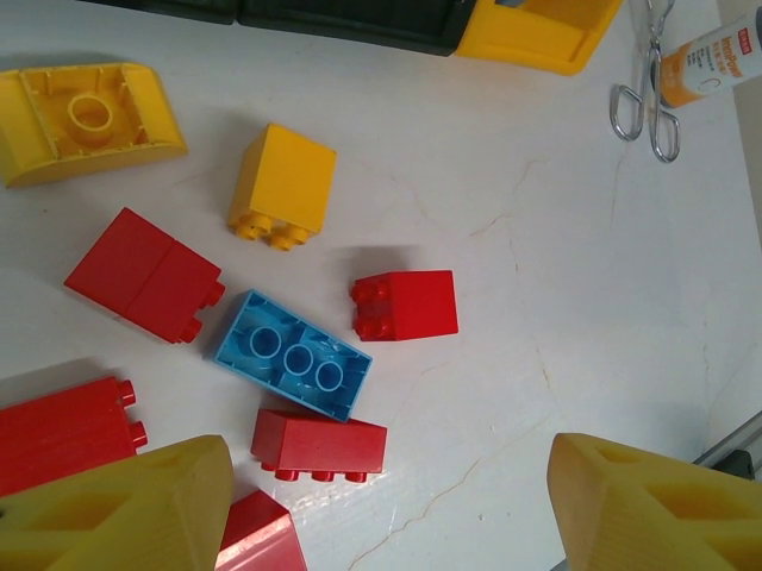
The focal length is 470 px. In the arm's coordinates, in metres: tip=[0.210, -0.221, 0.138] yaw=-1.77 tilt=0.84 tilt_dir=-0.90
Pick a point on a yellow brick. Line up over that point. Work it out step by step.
Yellow brick: pixel (279, 205)
Spot straight below the gripper: (216, 410)
Error right in the picture ≈ 0.012 m
Error up in the picture ≈ 0.081 m
Picture right, in the arm's axes = (cos(yaw), sin(yaw)) = (cos(-1.77), sin(-1.77)) = (-0.198, -0.980)
Picture up, in the arm's axes = (-sin(yaw), cos(yaw)) = (0.980, -0.198)
Move = error right × picture right + error up × picture up = 0.012 × (-0.198, -0.980) + 0.081 × (0.980, -0.198) = (0.077, -0.028) m
Target = tip + move = (0.210, -0.221) + (0.077, -0.028) = (0.287, -0.249) m
Length of the move = √(0.077² + (-0.028)²) = 0.082 m
Lined up before the move (within 0.02 m)? 0.082 ≥ 0.02, so no
